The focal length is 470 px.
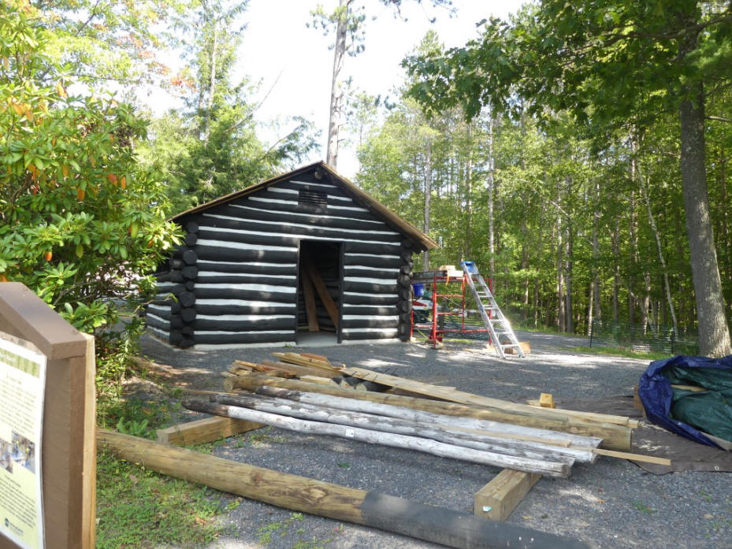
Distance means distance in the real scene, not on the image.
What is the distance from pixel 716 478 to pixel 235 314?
943 centimetres

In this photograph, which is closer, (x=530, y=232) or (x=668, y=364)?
(x=668, y=364)

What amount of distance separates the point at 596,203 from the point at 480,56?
55.0ft

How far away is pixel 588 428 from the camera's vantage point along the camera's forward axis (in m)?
4.48

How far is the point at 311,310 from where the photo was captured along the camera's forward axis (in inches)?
640

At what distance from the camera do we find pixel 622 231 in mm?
27205

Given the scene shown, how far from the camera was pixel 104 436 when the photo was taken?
14.1 ft

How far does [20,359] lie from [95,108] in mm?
4631

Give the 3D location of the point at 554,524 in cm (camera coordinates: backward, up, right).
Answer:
(-331, -178, 134)

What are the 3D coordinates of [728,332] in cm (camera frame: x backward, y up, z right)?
(-891, -112, 694)

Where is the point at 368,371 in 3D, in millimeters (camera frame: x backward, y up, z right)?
(-6738, -1403, 35)

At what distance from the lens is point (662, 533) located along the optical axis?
10.6 ft

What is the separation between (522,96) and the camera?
897 centimetres

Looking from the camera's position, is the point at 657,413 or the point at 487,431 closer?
the point at 487,431

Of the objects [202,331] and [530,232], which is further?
[530,232]

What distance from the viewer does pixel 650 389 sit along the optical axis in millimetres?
5517

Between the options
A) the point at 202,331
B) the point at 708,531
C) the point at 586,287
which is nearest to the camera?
the point at 708,531

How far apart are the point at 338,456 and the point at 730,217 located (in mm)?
22069

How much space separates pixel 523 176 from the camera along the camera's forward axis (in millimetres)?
25492

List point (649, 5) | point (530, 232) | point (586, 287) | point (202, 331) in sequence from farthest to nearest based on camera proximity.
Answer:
point (586, 287) → point (530, 232) → point (202, 331) → point (649, 5)

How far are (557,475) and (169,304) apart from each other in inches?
379

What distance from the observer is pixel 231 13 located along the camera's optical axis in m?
26.1

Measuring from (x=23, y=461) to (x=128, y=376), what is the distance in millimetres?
6227
